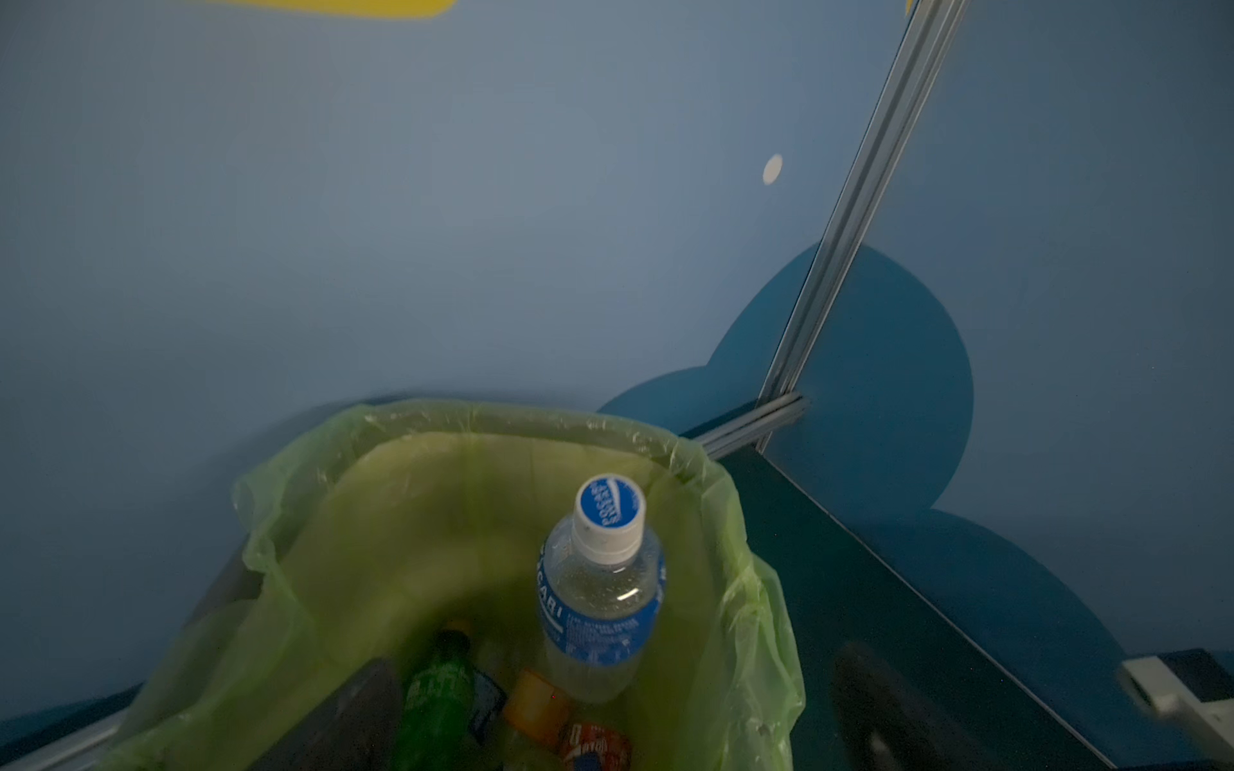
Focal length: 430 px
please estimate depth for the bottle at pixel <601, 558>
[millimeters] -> Approximately 194 mm.
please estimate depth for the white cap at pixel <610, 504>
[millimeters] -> Approximately 193 mm.
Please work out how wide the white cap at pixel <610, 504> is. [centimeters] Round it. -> Around 3 cm, I'd say.
